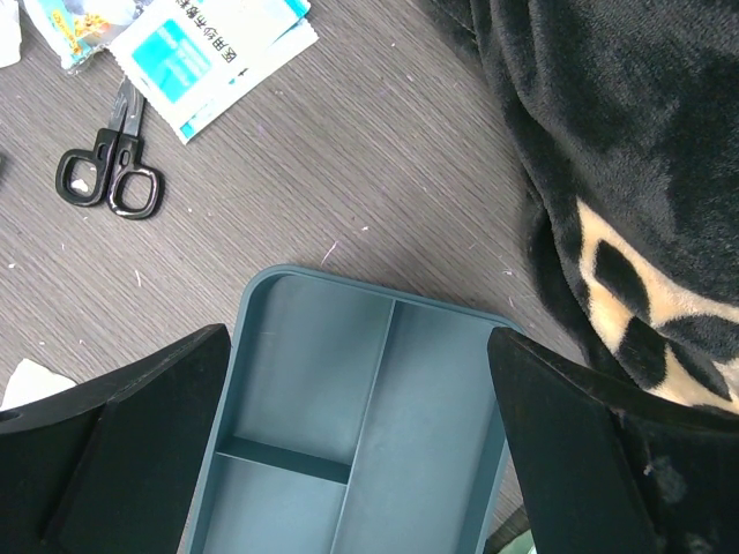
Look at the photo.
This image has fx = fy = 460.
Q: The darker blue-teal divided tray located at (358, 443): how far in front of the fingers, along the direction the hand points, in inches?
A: about 0.6 in
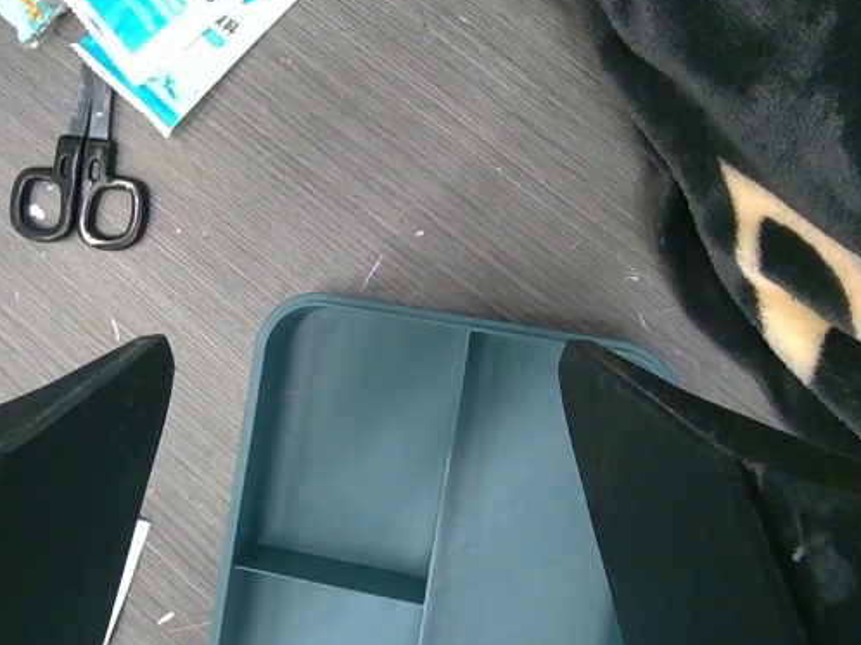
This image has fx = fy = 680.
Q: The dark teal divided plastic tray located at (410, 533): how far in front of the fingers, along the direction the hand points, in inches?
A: about 0.5 in
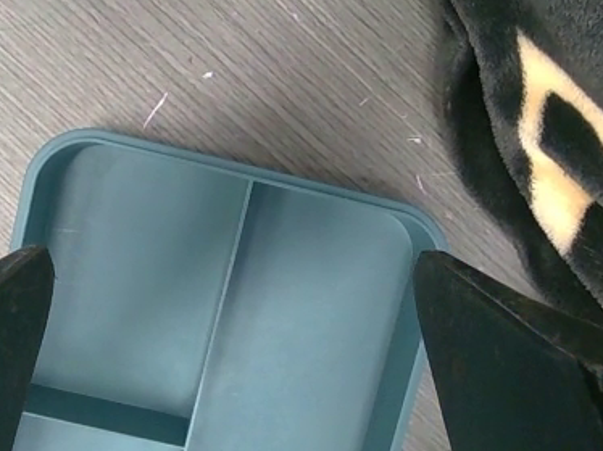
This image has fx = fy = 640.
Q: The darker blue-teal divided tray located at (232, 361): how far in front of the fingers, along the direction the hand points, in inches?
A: about 1.1 in
